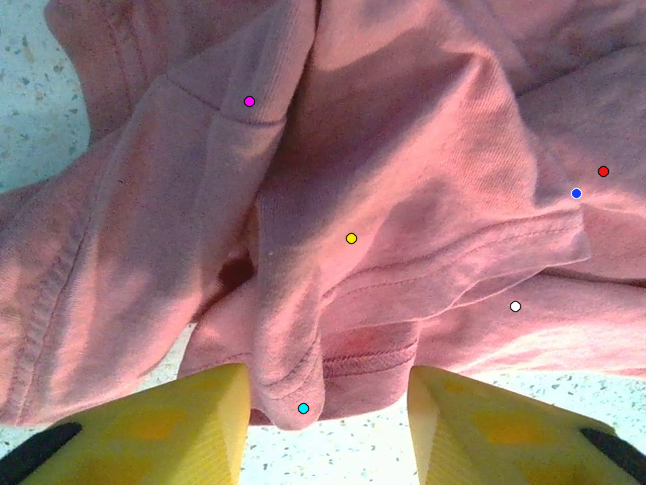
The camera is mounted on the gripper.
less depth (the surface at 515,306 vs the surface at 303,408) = The surface at 303,408
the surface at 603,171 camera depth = 5.3 inches
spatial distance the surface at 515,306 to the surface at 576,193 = 1.9 inches
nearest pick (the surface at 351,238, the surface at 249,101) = The surface at 249,101
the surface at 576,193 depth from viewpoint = 5.3 inches
